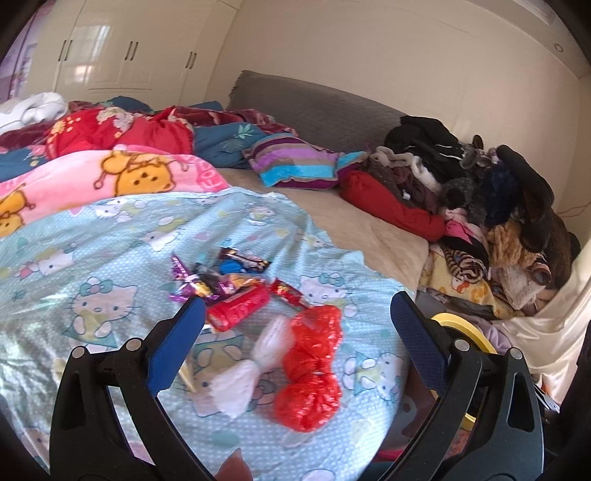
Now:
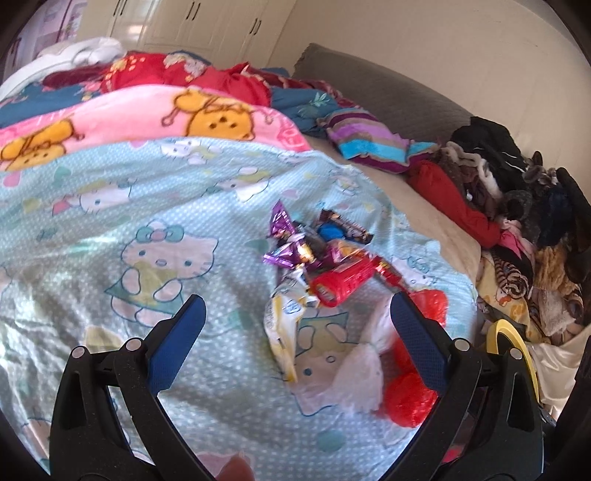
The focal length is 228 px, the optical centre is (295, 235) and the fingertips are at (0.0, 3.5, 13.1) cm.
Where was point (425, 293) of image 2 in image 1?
[315, 310]
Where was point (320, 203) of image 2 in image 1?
[226, 240]
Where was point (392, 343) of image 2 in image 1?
[281, 357]
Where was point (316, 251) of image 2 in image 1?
[214, 286]
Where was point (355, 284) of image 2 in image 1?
[244, 311]
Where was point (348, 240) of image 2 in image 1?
[244, 272]
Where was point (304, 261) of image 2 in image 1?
[200, 296]
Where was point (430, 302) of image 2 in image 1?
[320, 318]
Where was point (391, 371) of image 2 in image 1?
[281, 381]
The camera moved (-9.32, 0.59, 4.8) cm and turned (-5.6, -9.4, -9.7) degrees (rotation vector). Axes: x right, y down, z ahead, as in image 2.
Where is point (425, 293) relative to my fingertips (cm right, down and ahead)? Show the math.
In image 1: (315, 310)
Lens distortion: too large to triangulate
Depth by eye ≈ 22.5 cm
Right of the camera ≈ 15.0 cm
Down from the camera ≈ 6.6 cm
From the fingertips = (right, down, depth) - fingertips = (15.0, 6.6, 22.5) - (0.0, 3.5, 13.1) = (15.0, 3.1, 9.4) cm
Between the fingers? no
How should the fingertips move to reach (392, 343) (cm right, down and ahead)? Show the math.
In image 1: (281, 357)
Lens distortion: too large to triangulate
Depth by eye ≈ 18.7 cm
Right of the camera ≈ 9.4 cm
Down from the camera ≈ 10.3 cm
From the fingertips = (right, down, depth) - fingertips = (9.4, 10.3, 18.7) - (0.0, 3.5, 13.1) = (9.4, 6.8, 5.6) cm
Between the fingers? no
